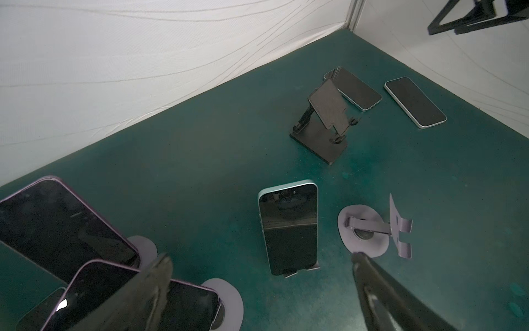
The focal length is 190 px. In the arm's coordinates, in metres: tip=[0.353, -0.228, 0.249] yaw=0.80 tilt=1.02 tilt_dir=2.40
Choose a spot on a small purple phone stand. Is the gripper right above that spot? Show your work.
Small purple phone stand: at (310, 269)
Spot straight below the gripper: (266, 277)
Gap right in the image: about 0.066 m
Gap up in the image: about 0.008 m
Image right, in the arm's axes = (cos(yaw), sin(yaw)) = (cos(0.80), sin(0.80)) = (0.697, 0.717)
Image up, in the arm's axes = (-sin(yaw), cos(yaw)) = (-0.717, 0.697)
Move = gap right * image right + gap up * image up = 0.066 * (0.697, 0.717) + 0.008 * (-0.717, 0.697) = (0.040, 0.053) m
Target = tip + move = (0.353, -0.228) + (0.040, 0.053) = (0.393, -0.175) m
Length of the move = sqrt(0.040^2 + 0.053^2) = 0.066 m
Lined up (within 0.02 m)? 0.066 >= 0.02, so no
